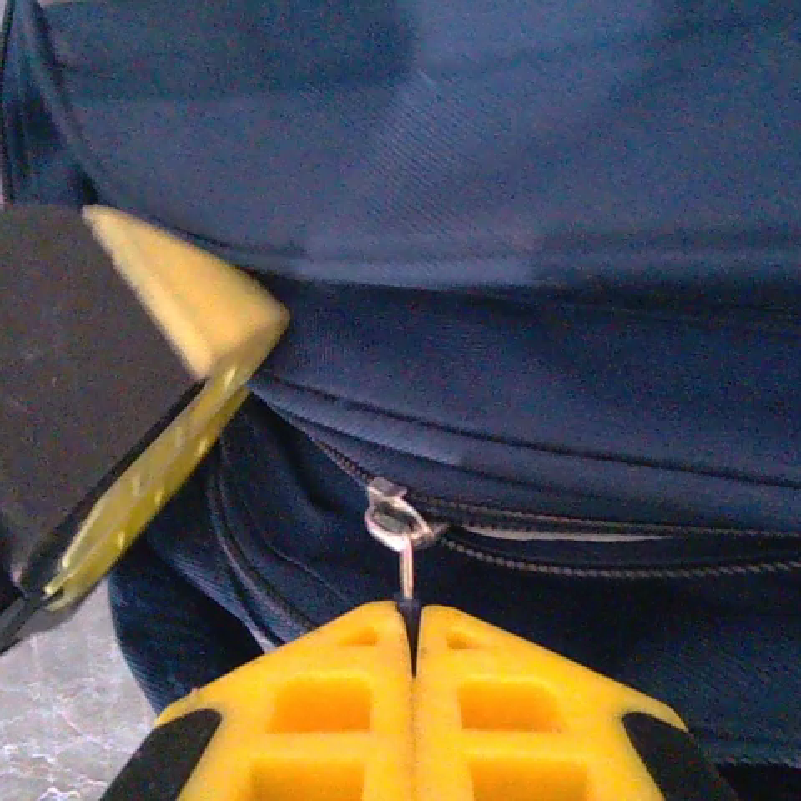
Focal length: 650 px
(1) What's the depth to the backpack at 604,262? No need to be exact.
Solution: About 9 cm
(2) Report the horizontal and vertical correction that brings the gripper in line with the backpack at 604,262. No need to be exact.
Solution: Right by 3 cm and up by 5 cm
